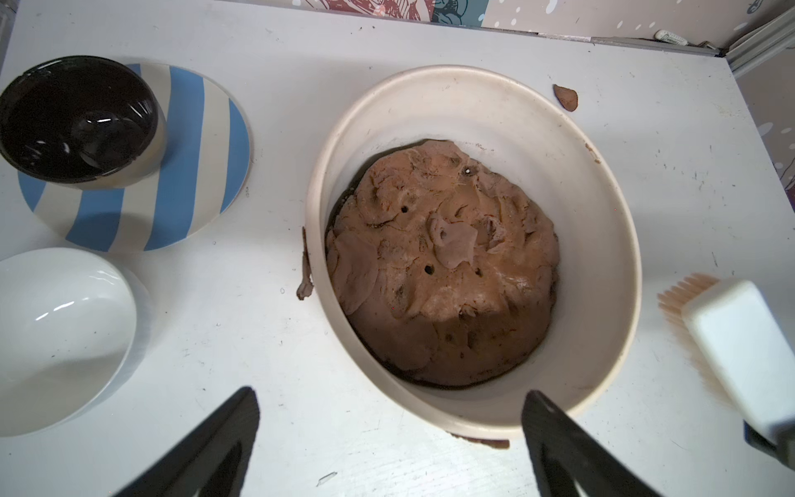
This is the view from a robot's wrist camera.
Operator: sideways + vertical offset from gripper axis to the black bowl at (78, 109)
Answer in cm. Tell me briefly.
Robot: Move the gripper 28.7 cm left and 7.5 cm up.
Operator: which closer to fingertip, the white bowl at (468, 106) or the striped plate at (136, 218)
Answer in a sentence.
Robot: Of the white bowl at (468, 106) and the striped plate, the one with less distance to the fingertips is the white bowl.
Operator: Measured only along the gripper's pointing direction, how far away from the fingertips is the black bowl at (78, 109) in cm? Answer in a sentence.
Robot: The approach-axis offset between the TCP and the black bowl at (78, 109) is 21.7 cm.
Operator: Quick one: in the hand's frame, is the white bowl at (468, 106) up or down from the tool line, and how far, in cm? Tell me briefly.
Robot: Move the gripper 7.9 cm up.
